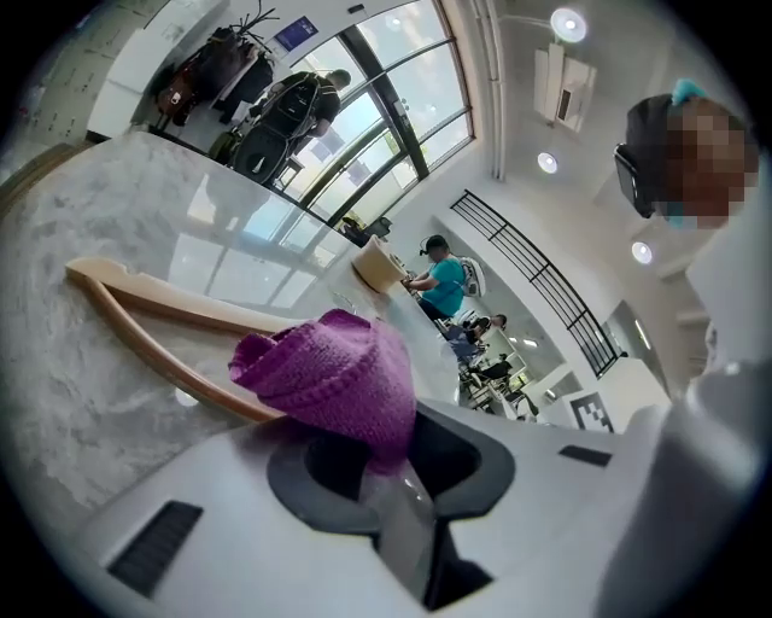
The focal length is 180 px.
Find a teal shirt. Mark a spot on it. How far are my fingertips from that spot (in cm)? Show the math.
Where the fingertips would meet: at (395, 390), depth ≈ 11.0 cm
Teal shirt: at (446, 297), depth ≈ 181.0 cm
Ahead = object depth − fingertip depth = 181.0 − 11.0 = 170.0 cm
Right of the fingertips ≈ 64.5 cm
Down from the fingertips ≈ -14.7 cm
Total distance = √(ahead² + right² + down²) = √(170.0² + 64.5² + (-14.7)²) = 182.4 cm
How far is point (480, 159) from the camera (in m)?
3.813
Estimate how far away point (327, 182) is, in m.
2.883
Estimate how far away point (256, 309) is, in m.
0.143
